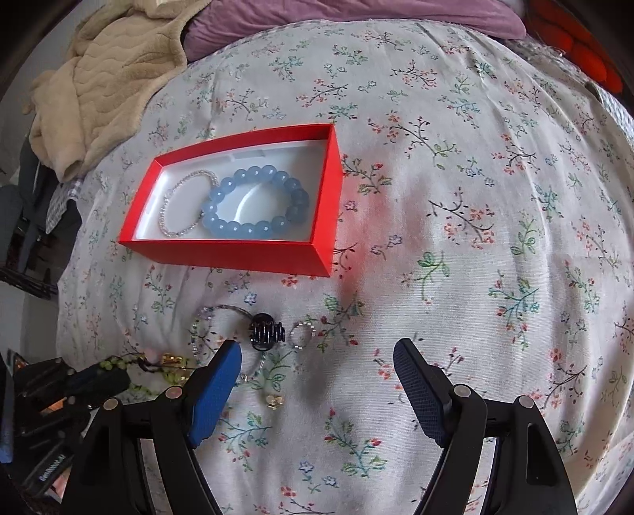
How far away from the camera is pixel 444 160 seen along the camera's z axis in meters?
0.169

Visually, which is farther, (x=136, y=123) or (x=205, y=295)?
(x=136, y=123)

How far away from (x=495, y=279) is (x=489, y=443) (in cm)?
11.3

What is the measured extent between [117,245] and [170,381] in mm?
196

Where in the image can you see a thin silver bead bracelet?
(178, 206)

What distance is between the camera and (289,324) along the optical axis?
0.164 meters

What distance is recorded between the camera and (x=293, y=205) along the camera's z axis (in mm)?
148

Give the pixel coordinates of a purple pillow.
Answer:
(356, 15)

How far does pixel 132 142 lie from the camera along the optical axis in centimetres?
29.2

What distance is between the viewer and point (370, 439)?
12.6cm

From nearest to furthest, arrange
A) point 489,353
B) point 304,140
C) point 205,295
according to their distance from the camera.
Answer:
point 489,353
point 304,140
point 205,295

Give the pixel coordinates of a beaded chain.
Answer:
(206, 321)

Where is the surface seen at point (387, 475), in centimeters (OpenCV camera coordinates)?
(4.4, 12.6, 11.4)

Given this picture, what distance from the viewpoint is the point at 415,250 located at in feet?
0.507

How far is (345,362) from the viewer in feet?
0.476

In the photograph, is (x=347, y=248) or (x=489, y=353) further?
(x=347, y=248)

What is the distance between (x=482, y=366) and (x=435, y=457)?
67 mm

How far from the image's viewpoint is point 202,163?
18.0 centimetres

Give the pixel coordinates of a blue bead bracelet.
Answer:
[253, 202]

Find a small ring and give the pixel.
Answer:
(302, 335)

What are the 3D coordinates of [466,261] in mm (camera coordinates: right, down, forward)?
(101, -12, 143)

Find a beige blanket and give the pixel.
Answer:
(99, 79)

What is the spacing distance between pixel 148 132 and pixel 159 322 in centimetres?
33.0
